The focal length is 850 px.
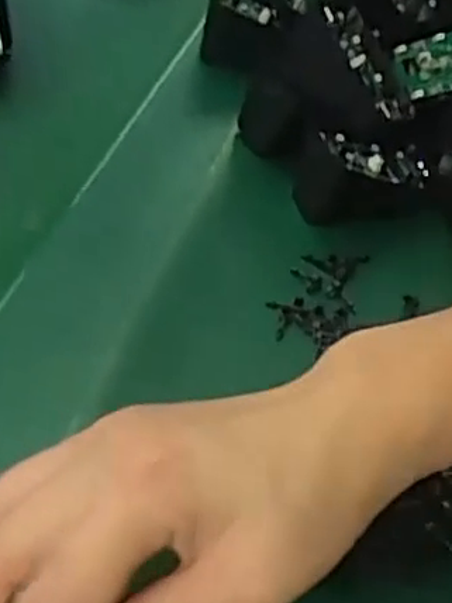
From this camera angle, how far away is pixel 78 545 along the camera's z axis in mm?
200

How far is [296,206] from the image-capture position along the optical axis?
429 millimetres

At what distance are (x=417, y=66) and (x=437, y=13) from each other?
3.8 cm

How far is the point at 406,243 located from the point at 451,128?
7.2 cm

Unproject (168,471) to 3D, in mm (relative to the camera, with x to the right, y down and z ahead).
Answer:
(-14, 42, 206)

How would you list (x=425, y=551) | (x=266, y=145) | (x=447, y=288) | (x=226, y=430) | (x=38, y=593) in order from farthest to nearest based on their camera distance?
(x=266, y=145), (x=447, y=288), (x=425, y=551), (x=226, y=430), (x=38, y=593)

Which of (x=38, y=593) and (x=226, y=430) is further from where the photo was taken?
(x=226, y=430)

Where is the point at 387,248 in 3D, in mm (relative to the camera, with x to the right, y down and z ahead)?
(76, -24, 408)

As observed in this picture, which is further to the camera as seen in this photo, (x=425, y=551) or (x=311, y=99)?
(x=311, y=99)

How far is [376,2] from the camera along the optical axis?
45.9cm

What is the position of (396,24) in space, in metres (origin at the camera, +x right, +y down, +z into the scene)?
(0.090, -0.146, 0.466)

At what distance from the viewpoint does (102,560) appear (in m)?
0.200

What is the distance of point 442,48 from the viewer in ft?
1.494

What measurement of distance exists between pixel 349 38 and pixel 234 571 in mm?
293

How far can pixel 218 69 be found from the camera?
1.610 ft

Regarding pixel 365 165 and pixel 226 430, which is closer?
pixel 226 430

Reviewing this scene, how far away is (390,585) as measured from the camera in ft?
0.973

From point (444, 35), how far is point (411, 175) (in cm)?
8.3

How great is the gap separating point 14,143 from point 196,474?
0.306 meters

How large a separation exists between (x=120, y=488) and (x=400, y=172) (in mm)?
277

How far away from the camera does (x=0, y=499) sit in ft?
0.779

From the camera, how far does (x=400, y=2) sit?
1.523 feet

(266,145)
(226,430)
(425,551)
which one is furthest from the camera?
(266,145)
